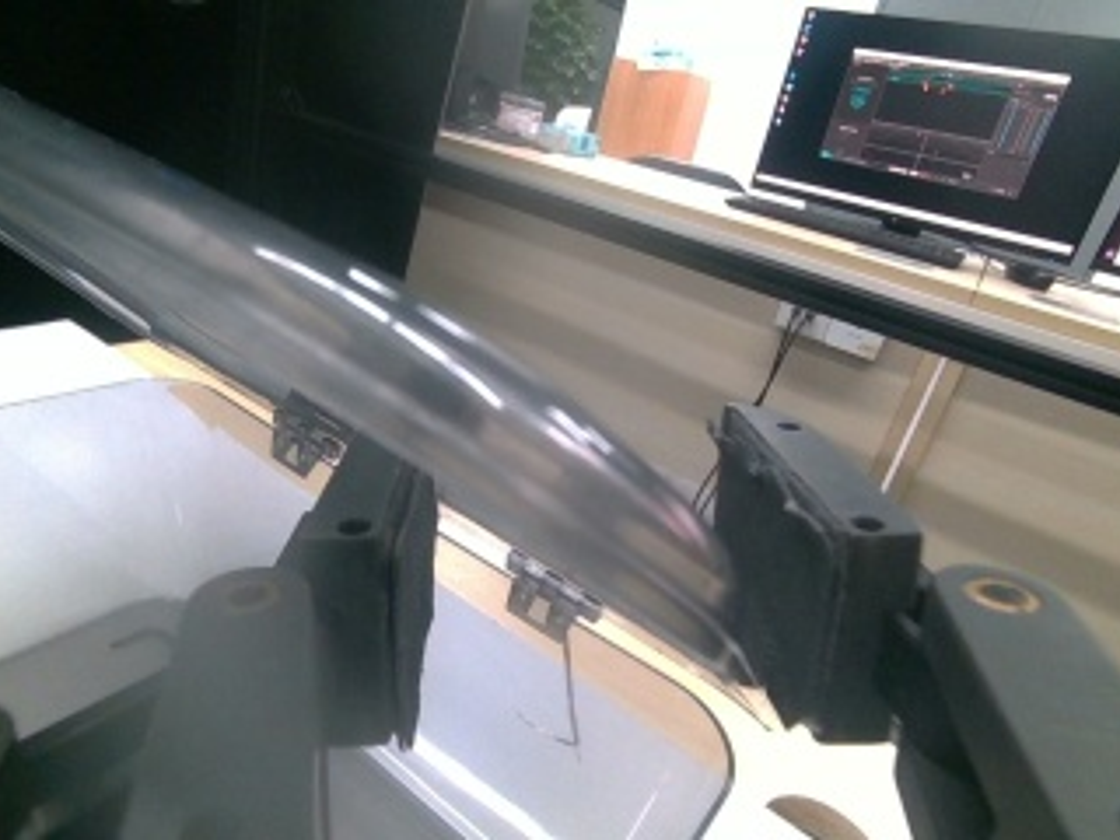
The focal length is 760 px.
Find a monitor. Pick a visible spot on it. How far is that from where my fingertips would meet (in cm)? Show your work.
Where the fingertips would meet: at (569, 463), depth ≈ 11.2 cm
Monitor: at (950, 127), depth ≈ 139.6 cm
Ahead = object depth - fingertip depth = 139.6 - 11.2 = 128.4 cm
Right of the fingertips ≈ 80.6 cm
Down from the fingertips ≈ -54.5 cm
Distance = √(ahead² + right² + down²) = √(128.4² + 80.6² + (-54.5)²) = 161.1 cm
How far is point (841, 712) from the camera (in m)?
0.074
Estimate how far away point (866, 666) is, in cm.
7.2
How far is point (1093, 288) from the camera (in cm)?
131.8
